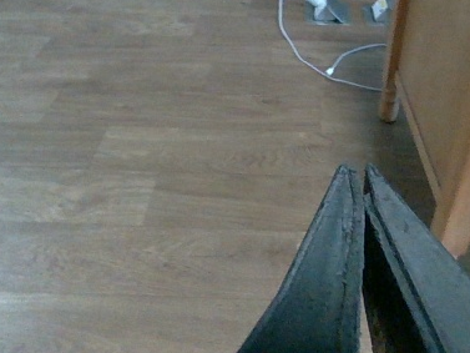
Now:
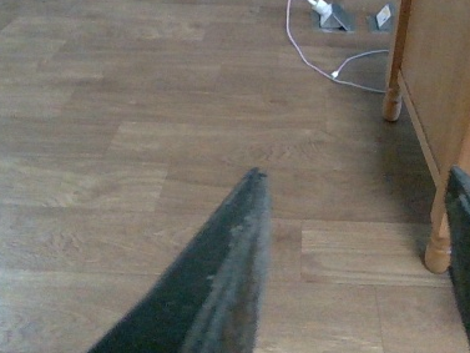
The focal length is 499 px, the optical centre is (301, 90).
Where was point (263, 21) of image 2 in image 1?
[255, 14]
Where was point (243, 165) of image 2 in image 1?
[234, 172]
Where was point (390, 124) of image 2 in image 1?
[387, 125]
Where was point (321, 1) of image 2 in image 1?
out of view
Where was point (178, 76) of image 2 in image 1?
[167, 76]
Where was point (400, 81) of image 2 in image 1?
[398, 83]
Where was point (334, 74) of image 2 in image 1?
[329, 71]
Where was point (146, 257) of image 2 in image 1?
[134, 275]
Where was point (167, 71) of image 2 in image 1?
[155, 70]
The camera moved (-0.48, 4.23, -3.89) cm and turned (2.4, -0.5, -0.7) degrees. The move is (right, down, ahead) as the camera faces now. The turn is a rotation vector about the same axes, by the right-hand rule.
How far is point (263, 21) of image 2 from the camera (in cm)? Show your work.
Match in image 1: (255, 14)
Lens distortion: small
With the camera's turn undone = (255, 14) rotated by (-2.4, 0.5, 0.7) degrees = (260, 35)
Disparity in y = 35 - 21 = 14 px
Pixels from centre = 35 - 90 = -55 px
Depth = (focal length * move down - pixels from centre * move ahead) / disparity = (499 * 4.23 - (-55) * (-3.89)) / 14 = (2110.77 - 213.95) / 14 = 1896.82 / 14 = 135.5 cm
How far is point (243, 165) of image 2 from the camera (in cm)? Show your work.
Match in image 1: (234, 172)
Lens distortion: small
With the camera's turn undone = (234, 172) rotated by (-2.4, 0.5, 0.7) degrees = (237, 193)
Disparity in y = 193 - 165 = 28 px
Pixels from centre = 193 - 90 = 103 px
Depth = (focal length * move down - pixels from centre * move ahead) / disparity = (499 * 4.23 - 103 * (-3.89)) / 28 = (2110.77 - (-400.67)) / 28 = 2511.44 / 28 = 89.7 cm
